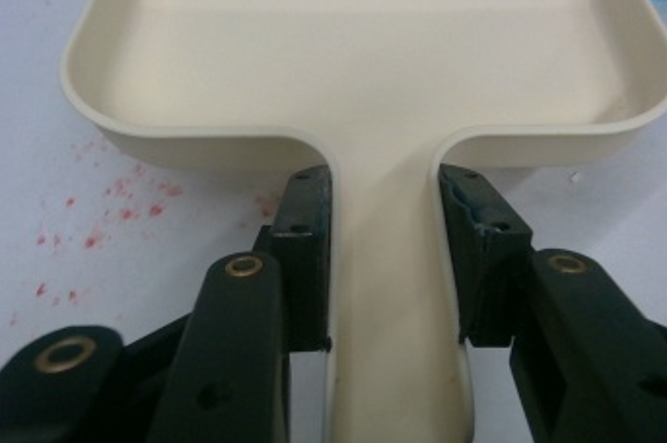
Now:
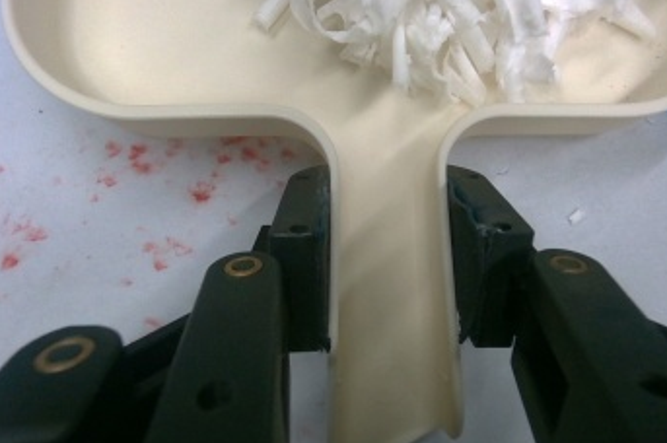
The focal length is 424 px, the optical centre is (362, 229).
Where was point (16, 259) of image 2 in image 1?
[158, 209]
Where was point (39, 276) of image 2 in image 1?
[175, 222]
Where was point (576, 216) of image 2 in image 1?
[575, 177]
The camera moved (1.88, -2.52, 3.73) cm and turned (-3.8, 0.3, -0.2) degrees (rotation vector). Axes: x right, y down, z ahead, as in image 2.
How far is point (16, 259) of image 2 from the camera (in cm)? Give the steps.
In image 1: (158, 209)
Lens distortion: small
Corrected for the turn = (158, 209) rotated by (3.8, -0.3, 0.2) degrees = (154, 180)
Parallax in x = 154 - 16 = 138 px
Pixels from centre = 154 - 362 = -208 px
Depth = (focal length * move right - pixels from centre * move ahead) / parallax = (424 * 1.88 - (-208) * 3.73) / 138 = (797.12 - (-775.84)) / 138 = 1572.96 / 138 = 11.4 cm
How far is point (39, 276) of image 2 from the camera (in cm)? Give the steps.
In image 1: (175, 222)
Lens distortion: small
Corrected for the turn = (175, 222) rotated by (3.8, -0.3, 0.2) degrees = (172, 193)
Parallax in x = 172 - 39 = 133 px
Pixels from centre = 172 - 362 = -190 px
Depth = (focal length * move right - pixels from centre * move ahead) / parallax = (424 * 1.88 - (-190) * 3.73) / 133 = (797.12 - (-708.7)) / 133 = 1505.82 / 133 = 11.3 cm
